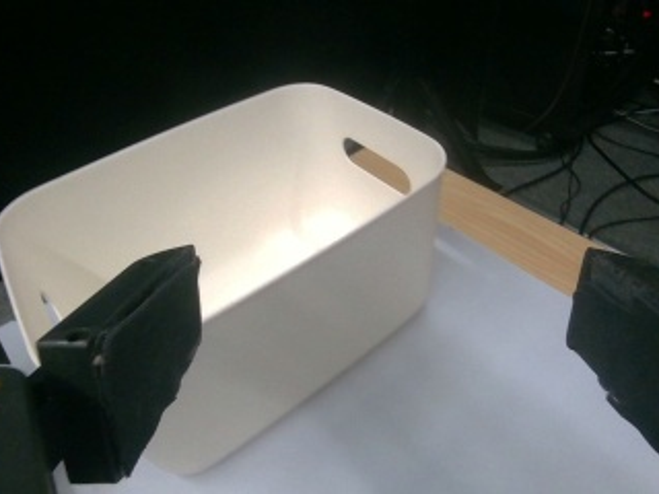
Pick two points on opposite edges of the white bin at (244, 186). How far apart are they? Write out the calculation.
Physical size ~ 22.2 cm
Edge pixels: (181, 126), (301, 399)
Apparent size = sqrt((301 - 181)**2 + (399 - 126)**2) = 298 px
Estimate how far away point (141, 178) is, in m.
0.338
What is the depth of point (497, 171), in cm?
155.8
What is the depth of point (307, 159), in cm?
41.7
